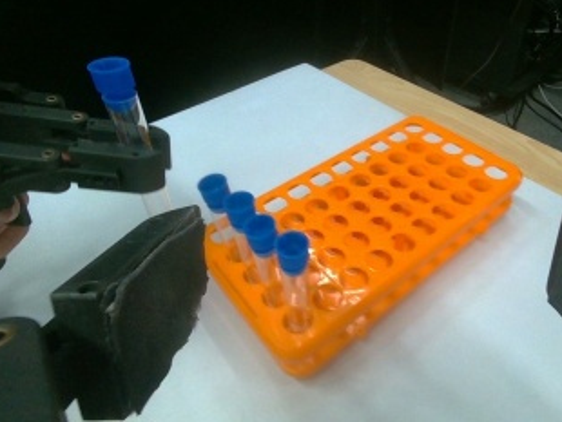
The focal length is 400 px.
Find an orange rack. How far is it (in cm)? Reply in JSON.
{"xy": [388, 207], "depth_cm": 29.6}
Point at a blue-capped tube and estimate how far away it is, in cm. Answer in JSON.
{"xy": [292, 239], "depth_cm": 18.6}
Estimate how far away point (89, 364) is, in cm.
5.9
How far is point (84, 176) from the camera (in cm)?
18.4
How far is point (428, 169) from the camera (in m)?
0.327
